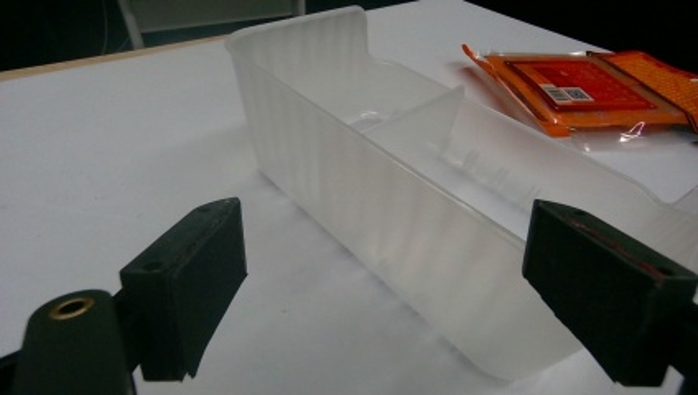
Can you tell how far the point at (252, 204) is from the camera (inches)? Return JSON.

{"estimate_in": 9.5}

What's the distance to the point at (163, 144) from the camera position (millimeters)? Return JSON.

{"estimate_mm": 281}

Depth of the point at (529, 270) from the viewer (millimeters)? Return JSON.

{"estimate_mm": 95}

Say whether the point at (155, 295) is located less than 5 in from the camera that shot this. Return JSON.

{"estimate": true}

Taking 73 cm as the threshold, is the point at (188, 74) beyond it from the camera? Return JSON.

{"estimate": false}

